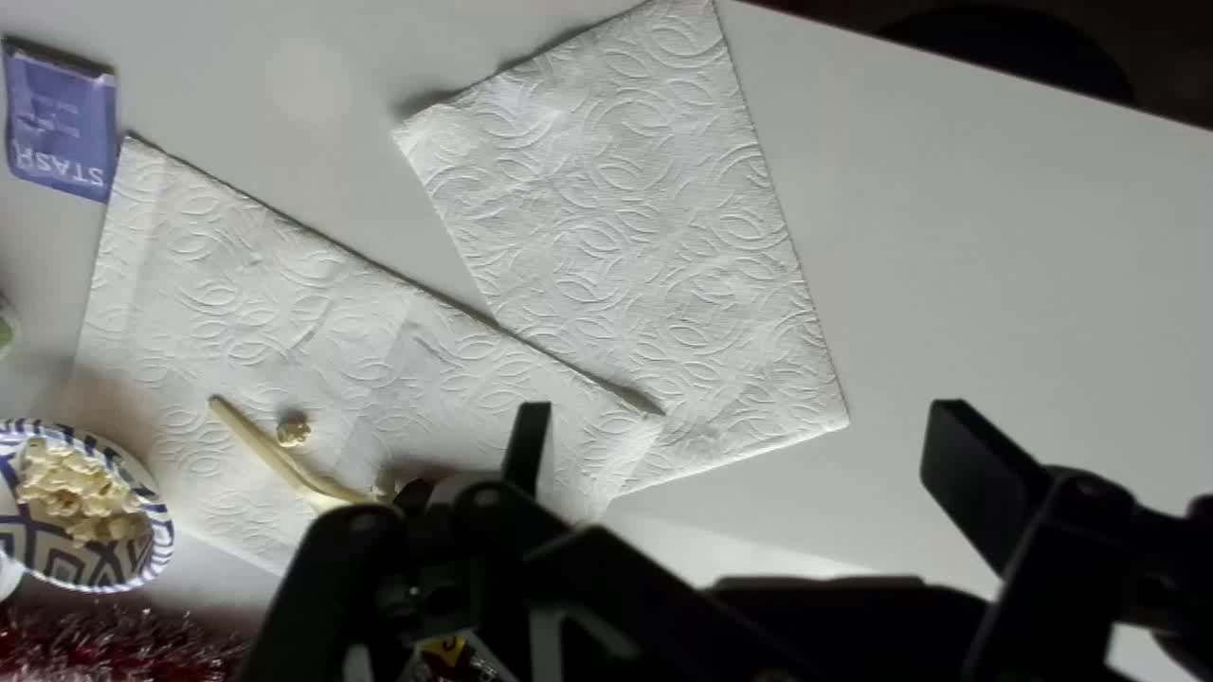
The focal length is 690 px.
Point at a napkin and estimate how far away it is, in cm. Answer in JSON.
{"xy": [588, 162], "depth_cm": 39.1}
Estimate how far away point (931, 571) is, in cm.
51.6
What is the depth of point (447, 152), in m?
0.395
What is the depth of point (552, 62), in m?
0.369
